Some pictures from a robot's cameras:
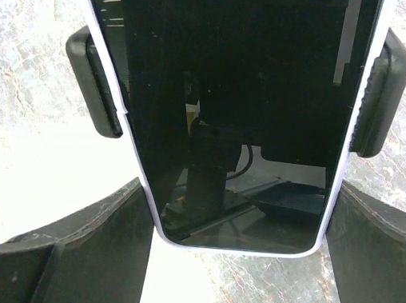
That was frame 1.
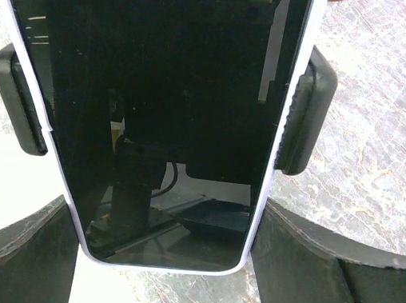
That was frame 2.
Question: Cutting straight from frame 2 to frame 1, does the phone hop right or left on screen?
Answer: right

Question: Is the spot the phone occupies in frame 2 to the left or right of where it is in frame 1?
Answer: left

